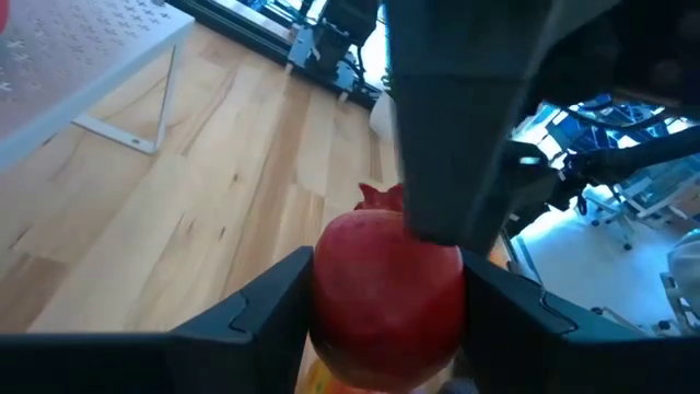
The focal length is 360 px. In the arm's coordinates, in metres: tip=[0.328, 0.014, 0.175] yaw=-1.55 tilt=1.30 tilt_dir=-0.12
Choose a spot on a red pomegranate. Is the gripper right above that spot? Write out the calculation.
Red pomegranate: at (385, 287)
Spot straight below the gripper: (385, 262)
Error right in the image ≈ -0.009 m
Error up in the image ≈ -0.022 m
Image right, in the arm's axes = (cos(yaw), sin(yaw)) = (cos(-1.55), sin(-1.55)) = (0.021, -1.000)
Image up, in the arm's axes = (-sin(yaw), cos(yaw)) = (1.000, 0.021)
Move = error right × image right + error up × image up = -0.009 × (0.021, -1.000) + (-0.022) × (1.000, 0.021) = (-0.022, 0.009) m
Target = tip + move = (0.328, 0.014) + (-0.022, 0.009) = (0.306, 0.023) m
Length of the move = √((-0.022)² + 0.009²) = 0.024 m
Lined up (within 0.02 m)? 0.024 ≥ 0.02, so no
